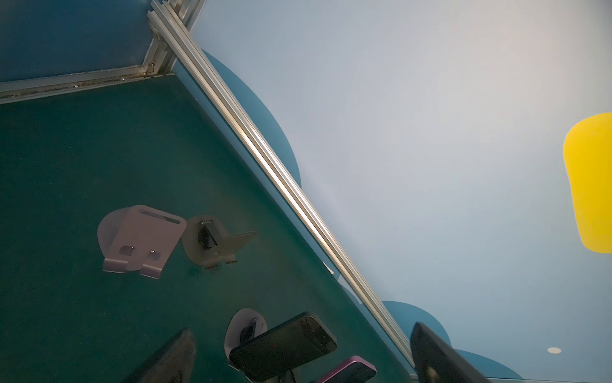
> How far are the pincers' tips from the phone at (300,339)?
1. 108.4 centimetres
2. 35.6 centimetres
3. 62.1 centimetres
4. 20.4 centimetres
4
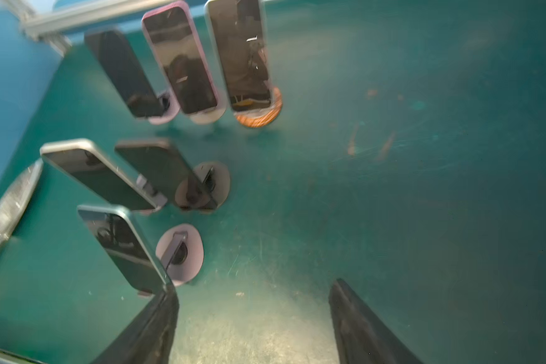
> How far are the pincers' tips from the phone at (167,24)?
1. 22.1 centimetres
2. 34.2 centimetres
2
